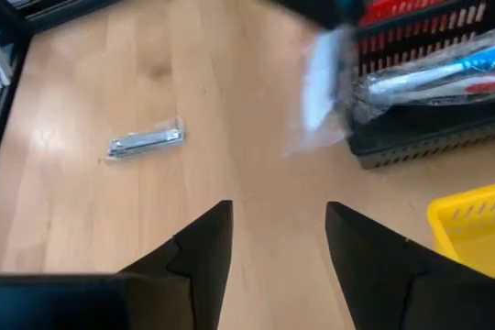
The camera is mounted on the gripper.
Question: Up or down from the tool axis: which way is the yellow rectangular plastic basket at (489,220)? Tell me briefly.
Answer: Move the gripper down.

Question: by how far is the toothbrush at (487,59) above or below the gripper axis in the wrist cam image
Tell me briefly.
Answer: Nudge it 5.2 cm up.

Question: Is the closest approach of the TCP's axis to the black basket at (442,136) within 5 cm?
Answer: no

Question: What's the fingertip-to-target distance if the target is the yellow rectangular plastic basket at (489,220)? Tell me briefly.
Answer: About 14.9 cm straight-line.

